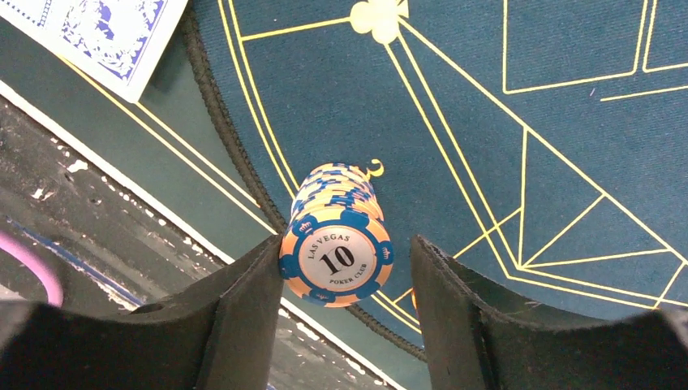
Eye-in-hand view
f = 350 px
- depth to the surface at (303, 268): 12.6 cm
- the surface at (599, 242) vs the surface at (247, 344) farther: The surface at (599, 242)
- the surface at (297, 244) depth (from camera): 12.4 cm
